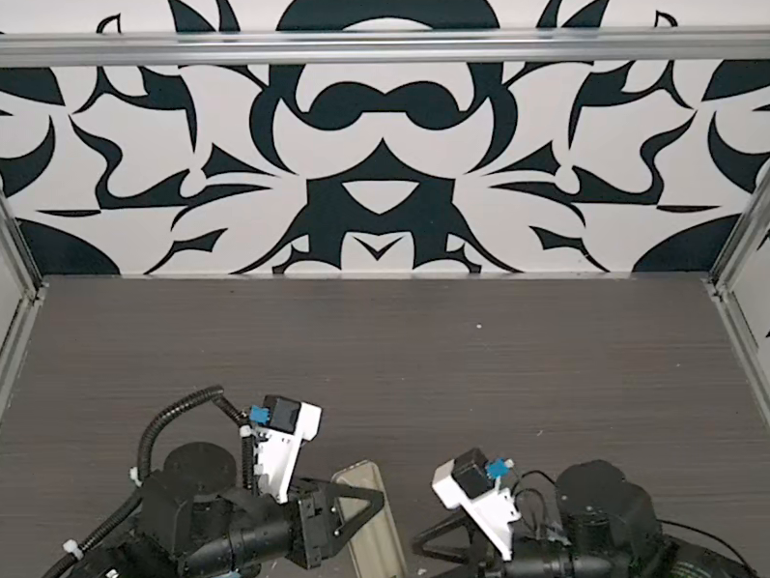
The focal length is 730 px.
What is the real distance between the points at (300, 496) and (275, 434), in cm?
6.1
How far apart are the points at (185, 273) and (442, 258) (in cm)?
44.4
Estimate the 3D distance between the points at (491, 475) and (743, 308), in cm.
85.6
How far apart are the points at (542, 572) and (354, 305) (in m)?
0.686
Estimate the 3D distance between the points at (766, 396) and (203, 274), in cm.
93.8
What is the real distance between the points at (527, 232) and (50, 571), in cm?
91.5
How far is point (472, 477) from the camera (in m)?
0.617
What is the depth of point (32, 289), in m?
1.250
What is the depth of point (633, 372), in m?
1.131
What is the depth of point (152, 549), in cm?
57.4
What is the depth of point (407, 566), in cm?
70.9
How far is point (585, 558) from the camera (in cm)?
61.2
